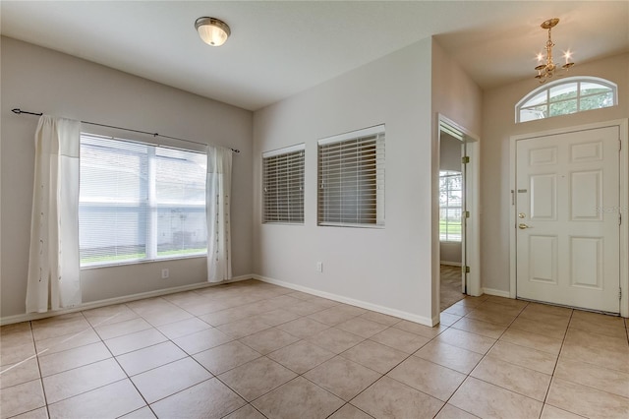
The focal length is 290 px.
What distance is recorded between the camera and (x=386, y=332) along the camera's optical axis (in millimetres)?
2664

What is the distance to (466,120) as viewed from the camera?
3.57 m

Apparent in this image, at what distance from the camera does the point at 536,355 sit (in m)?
2.23

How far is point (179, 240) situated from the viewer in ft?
13.5

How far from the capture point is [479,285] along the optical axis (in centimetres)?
391

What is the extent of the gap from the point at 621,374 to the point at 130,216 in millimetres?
4925

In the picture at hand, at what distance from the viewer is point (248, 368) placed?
2.06 meters

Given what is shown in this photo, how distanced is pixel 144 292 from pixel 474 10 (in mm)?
4757

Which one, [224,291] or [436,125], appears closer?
[436,125]

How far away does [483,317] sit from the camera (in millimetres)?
3088

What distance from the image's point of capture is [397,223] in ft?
10.1

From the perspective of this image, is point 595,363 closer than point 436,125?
Yes

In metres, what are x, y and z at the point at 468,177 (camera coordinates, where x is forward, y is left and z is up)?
(4.00, -2.15, 0.45)

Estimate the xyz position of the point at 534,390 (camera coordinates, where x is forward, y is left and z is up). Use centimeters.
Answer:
(179, -138, -114)

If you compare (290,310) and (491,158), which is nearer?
(290,310)

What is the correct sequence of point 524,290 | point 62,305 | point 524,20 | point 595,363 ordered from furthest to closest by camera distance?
point 524,290 > point 62,305 > point 524,20 > point 595,363

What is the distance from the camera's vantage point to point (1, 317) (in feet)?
9.30

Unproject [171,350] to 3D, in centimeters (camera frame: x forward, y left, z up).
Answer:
(233, 117, -115)

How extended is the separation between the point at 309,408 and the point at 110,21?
356 cm

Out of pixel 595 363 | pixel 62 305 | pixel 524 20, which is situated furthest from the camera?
pixel 62 305

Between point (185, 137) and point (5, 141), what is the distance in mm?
1816

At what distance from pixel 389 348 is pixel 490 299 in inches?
85.5

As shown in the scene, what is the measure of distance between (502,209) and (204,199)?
426cm
